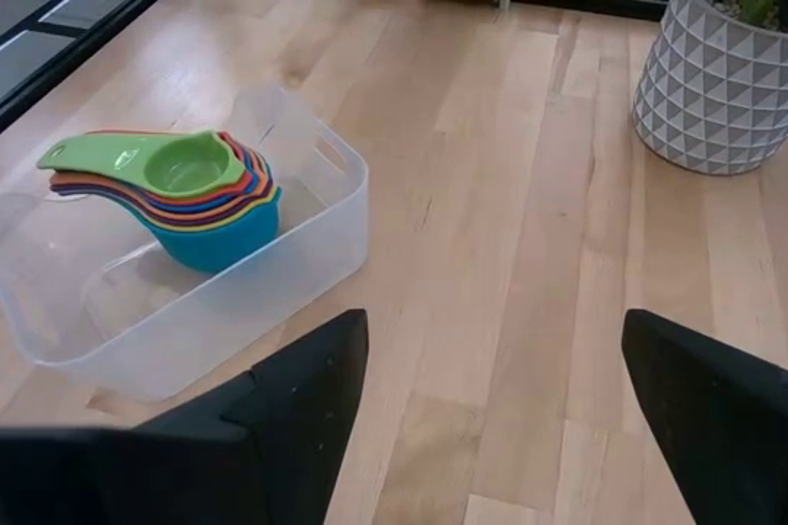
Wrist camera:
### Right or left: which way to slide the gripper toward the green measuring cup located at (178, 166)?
Left

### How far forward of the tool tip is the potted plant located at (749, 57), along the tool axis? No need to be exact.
25 centimeters

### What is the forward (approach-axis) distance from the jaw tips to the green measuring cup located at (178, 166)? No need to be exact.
21 centimeters

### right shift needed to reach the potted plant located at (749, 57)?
Yes

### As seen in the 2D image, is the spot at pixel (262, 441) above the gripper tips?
No

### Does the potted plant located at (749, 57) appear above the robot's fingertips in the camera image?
Yes

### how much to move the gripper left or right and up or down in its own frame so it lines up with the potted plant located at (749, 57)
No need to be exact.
19 centimeters right / 7 centimeters up

